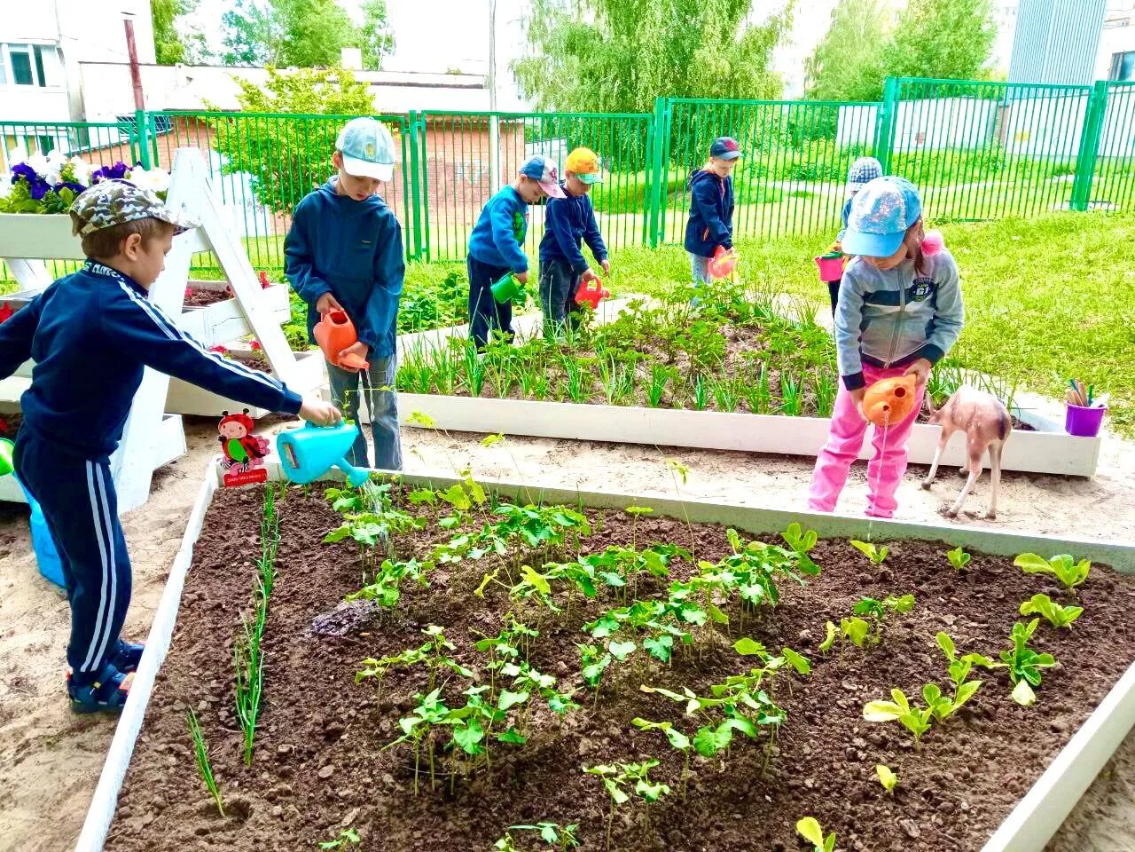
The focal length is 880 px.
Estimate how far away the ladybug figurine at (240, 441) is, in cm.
301.2
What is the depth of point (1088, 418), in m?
4.13
